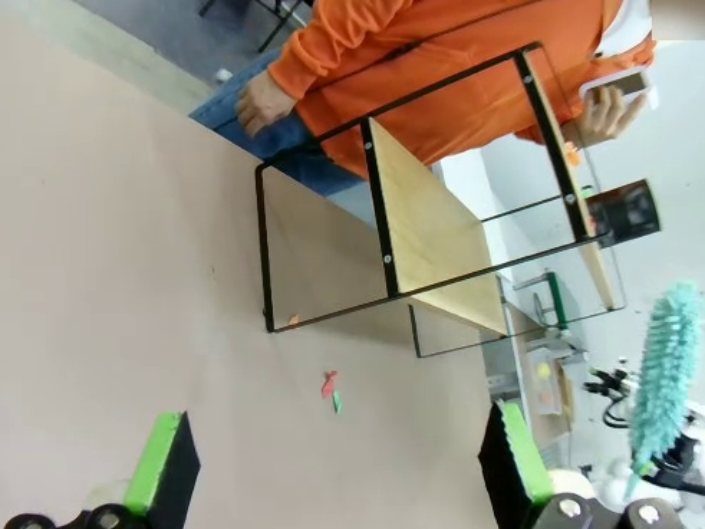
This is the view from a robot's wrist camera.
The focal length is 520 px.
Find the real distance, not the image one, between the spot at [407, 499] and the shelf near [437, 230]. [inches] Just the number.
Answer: 15.4
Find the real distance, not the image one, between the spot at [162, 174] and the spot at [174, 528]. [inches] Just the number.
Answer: 17.3
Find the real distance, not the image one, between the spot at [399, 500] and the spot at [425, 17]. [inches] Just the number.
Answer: 26.1
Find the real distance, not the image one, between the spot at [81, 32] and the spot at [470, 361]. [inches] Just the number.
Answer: 61.8
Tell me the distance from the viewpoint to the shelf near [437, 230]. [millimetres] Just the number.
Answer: 637
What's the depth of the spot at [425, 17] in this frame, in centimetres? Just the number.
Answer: 62.8
